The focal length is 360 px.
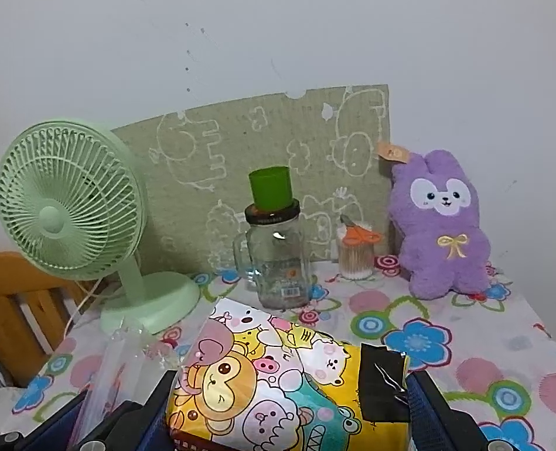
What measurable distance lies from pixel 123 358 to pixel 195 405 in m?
0.066

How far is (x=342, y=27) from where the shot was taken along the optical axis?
18.70 inches

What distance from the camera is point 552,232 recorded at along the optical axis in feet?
1.798

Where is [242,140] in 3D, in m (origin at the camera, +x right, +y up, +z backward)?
(-0.055, 0.134, -0.553)

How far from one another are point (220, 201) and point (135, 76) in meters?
0.260

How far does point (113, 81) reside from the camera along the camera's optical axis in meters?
0.525

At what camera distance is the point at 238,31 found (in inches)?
19.29

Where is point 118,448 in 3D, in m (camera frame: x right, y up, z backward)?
(-0.039, -0.051, -0.067)

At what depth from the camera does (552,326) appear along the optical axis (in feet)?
2.035

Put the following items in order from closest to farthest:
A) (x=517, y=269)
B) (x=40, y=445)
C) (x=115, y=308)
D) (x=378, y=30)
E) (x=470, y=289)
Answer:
(x=40, y=445)
(x=470, y=289)
(x=378, y=30)
(x=115, y=308)
(x=517, y=269)

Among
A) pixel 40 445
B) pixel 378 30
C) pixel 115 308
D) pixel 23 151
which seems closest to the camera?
pixel 40 445

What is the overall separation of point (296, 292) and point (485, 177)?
1.222 ft

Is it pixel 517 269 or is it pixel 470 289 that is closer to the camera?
pixel 470 289

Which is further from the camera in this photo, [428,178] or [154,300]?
[154,300]

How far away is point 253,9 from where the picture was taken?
1.557 ft

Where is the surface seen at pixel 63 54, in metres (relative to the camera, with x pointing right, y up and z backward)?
(-0.375, 0.318, -0.506)

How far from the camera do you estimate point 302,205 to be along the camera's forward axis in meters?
0.582

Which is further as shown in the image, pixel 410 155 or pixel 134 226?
pixel 410 155

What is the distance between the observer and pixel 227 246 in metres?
0.620

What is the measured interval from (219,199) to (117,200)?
0.742 feet

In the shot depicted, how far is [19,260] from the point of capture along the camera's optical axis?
24.51 inches

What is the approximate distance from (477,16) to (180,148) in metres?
0.524

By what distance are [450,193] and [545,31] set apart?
0.367m
